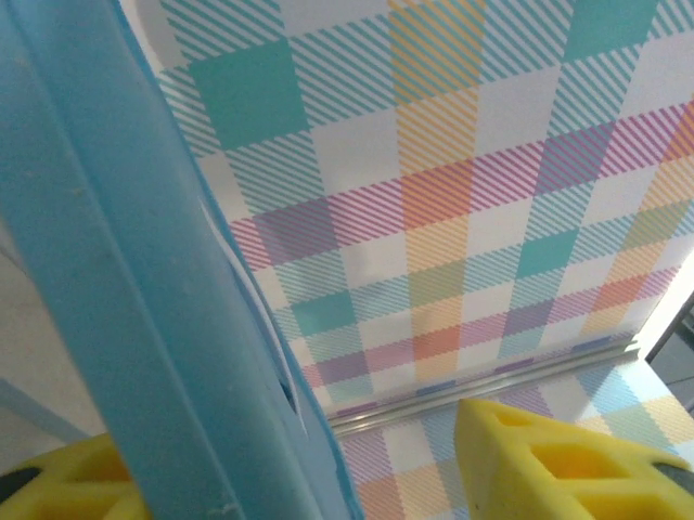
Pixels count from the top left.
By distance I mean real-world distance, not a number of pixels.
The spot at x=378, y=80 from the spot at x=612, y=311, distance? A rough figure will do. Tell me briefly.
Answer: Best guess: 0.71 meters.
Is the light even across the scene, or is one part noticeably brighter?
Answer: The light is uneven, with a bright patch at the right edge and shadow on the side of the blue object.
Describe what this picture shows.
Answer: A large blue object looms close to the camera between yellow gripper fingers, in front of a multicoloured plaid surface with a metallic strip along its lower edge.
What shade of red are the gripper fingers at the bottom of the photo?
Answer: The gripper fingers are yellow, not red.
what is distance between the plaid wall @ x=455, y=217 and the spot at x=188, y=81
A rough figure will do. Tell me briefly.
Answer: I get 0.35 meters.
